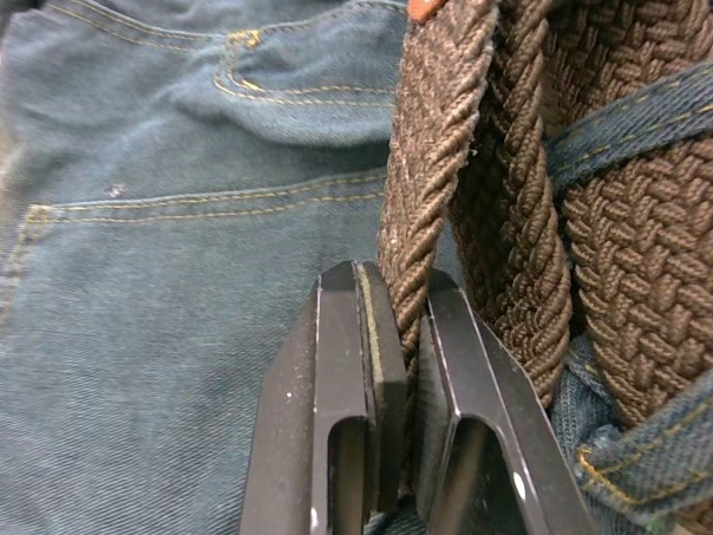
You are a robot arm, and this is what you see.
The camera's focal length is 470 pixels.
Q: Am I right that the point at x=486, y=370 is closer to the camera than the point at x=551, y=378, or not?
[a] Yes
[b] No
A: [a]
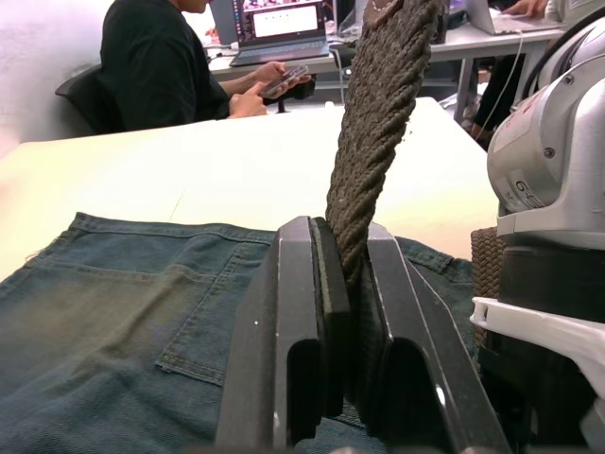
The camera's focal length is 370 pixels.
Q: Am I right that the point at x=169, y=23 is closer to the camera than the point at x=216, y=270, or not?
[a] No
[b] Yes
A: [a]
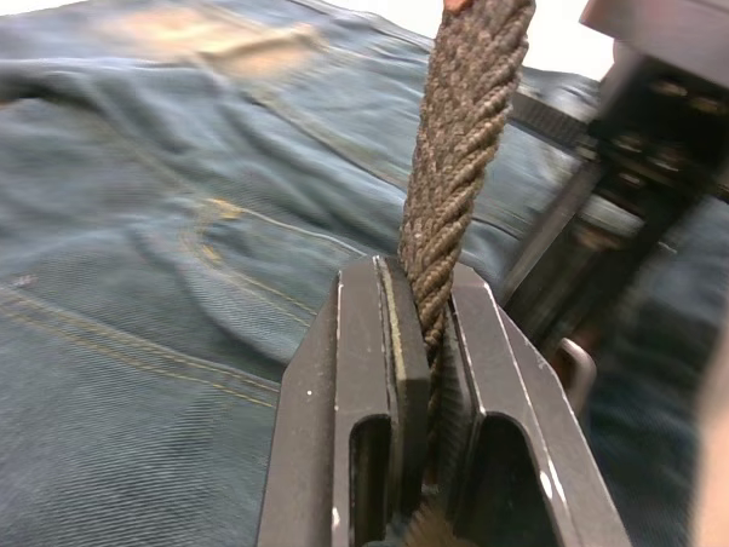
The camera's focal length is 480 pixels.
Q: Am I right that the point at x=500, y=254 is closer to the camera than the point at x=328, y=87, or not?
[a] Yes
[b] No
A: [a]
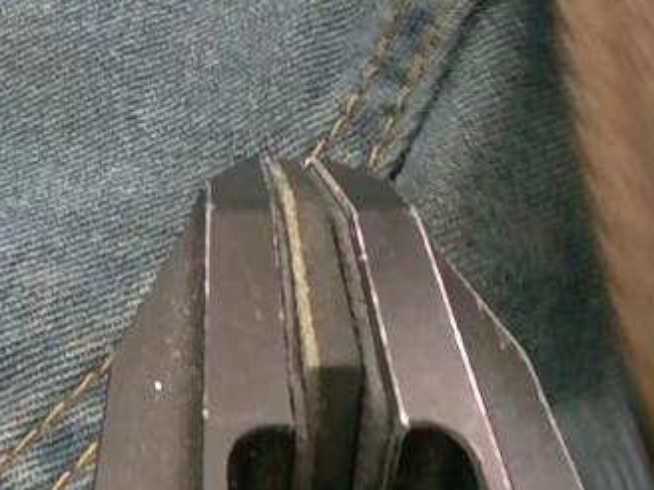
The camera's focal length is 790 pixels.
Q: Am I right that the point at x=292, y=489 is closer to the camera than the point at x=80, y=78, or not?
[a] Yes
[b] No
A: [a]
